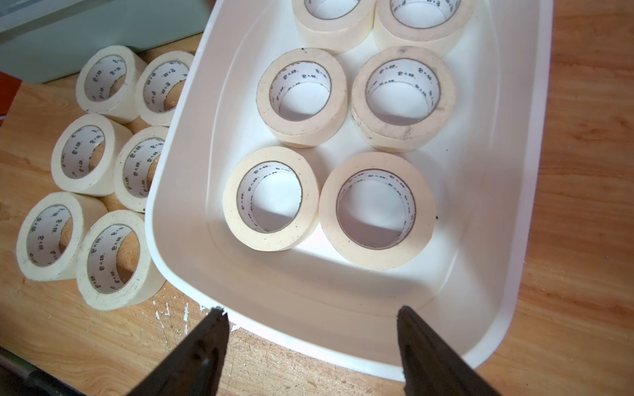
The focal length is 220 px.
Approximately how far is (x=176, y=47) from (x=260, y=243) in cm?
32.0

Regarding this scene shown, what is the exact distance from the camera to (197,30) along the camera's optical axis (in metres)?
0.322

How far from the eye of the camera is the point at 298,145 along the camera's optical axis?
253 mm

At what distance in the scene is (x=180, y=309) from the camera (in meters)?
0.279

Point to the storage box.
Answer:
[497,206]

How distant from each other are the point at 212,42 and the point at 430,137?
244mm

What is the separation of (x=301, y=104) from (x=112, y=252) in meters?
0.310

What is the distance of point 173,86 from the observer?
33.3cm

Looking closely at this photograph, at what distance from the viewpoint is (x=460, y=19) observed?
0.719 feet

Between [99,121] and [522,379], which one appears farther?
[99,121]

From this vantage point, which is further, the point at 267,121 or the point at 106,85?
the point at 106,85

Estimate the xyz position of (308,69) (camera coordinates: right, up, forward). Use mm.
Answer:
(-3, 134, 257)

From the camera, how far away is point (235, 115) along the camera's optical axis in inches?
10.99

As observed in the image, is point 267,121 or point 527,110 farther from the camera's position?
point 267,121

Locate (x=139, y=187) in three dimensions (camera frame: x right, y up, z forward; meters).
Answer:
(-0.231, 0.009, 0.299)

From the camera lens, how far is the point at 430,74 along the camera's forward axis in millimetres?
221

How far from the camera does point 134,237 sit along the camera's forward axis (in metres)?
0.300

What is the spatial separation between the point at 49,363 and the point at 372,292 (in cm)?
44.1
